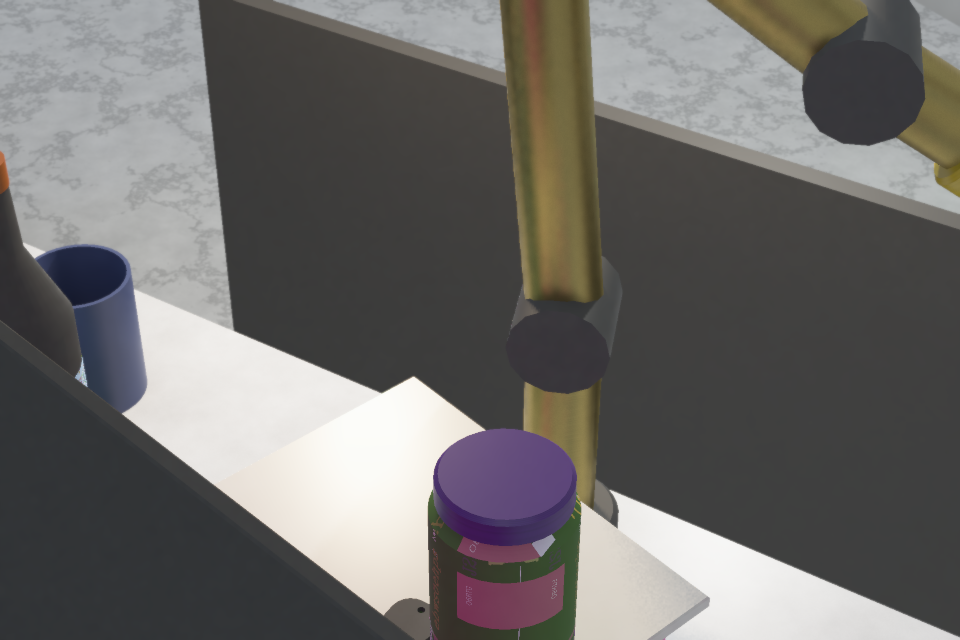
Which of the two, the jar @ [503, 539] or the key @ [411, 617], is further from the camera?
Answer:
the key
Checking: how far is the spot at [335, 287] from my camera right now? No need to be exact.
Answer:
about 170 centimetres
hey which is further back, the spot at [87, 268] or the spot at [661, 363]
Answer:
the spot at [661, 363]
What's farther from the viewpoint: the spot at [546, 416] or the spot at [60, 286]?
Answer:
the spot at [60, 286]
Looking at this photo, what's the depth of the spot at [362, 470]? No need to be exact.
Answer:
about 92 centimetres
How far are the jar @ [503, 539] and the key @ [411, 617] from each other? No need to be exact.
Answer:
about 15 centimetres
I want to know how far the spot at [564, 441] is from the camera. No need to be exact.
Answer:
about 106 centimetres
